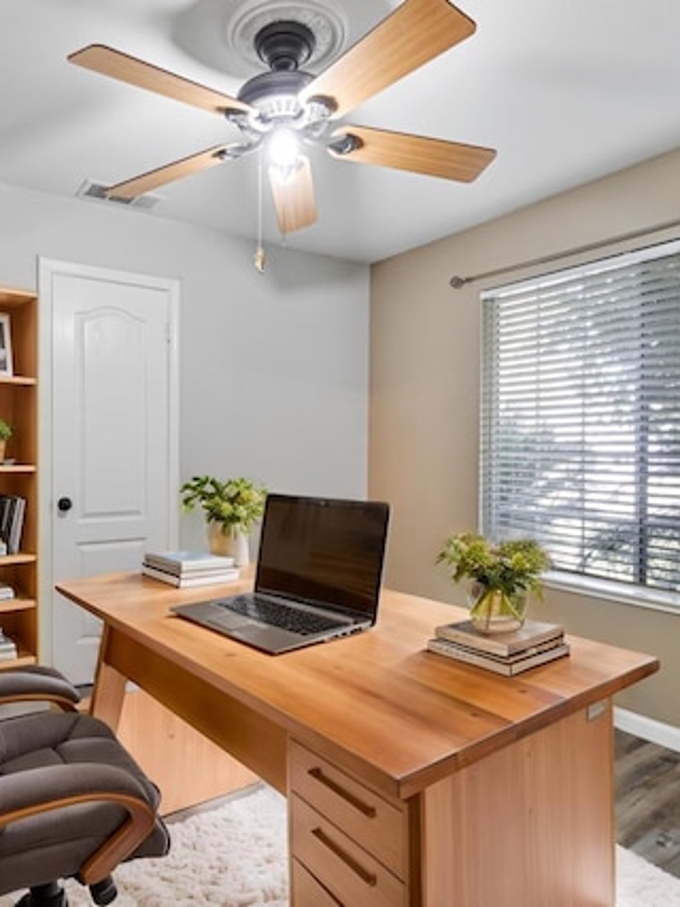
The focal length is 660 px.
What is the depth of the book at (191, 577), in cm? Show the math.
Opposite edges: (143, 574), (239, 576)
Actual span ≈ 32.8 cm
Span in pixels = sqrt((239 - 143)^2 + (576 - 574)^2) = 96 px
Depth = focal length * actual span / span in pixels = 660 * 32.8 / 96 = 225.5 cm
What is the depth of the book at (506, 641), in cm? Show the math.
Opposite edges: (432, 639), (561, 639)
Actual span ≈ 28.2 cm
Span in pixels = 561 - 432 = 129 px
Depth = focal length * actual span / span in pixels = 660 * 28.2 / 129 = 144.3 cm
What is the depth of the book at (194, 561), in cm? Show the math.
Opposite edges: (143, 563), (233, 561)
Actual span ≈ 31.1 cm
Span in pixels = sqrt((233 - 143)^2 + (563 - 561)^2) = 90 px
Depth = focal length * actual span / span in pixels = 660 * 31.1 / 90 = 228.1 cm
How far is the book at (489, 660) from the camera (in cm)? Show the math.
Opposite edges: (426, 649), (569, 652)
Actual span ≈ 30.7 cm
Span in pixels = sqrt((569 - 426)^2 + (652 - 649)^2) = 143 px
Depth = focal length * actual span / span in pixels = 660 * 30.7 / 143 = 141.7 cm
